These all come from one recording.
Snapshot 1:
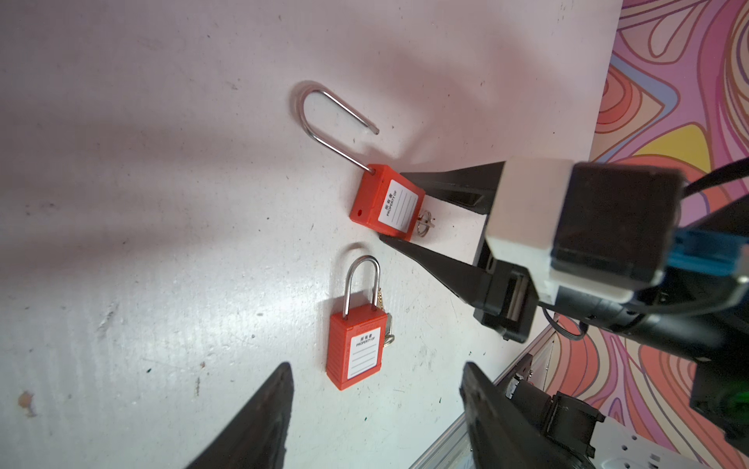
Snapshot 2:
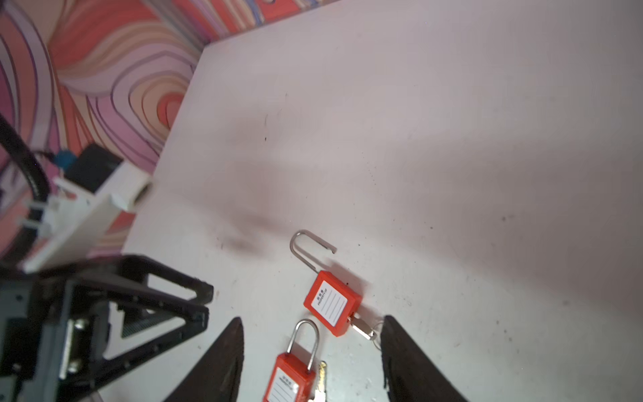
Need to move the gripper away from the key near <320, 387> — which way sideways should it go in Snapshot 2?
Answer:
left
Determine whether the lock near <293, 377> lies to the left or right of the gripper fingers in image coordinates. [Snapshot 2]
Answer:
left
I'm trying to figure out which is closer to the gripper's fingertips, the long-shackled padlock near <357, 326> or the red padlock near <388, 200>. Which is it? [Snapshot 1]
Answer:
the long-shackled padlock
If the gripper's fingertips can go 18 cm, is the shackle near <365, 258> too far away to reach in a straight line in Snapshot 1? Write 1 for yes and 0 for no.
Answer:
0
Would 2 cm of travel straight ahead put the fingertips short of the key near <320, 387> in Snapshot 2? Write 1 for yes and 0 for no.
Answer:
1
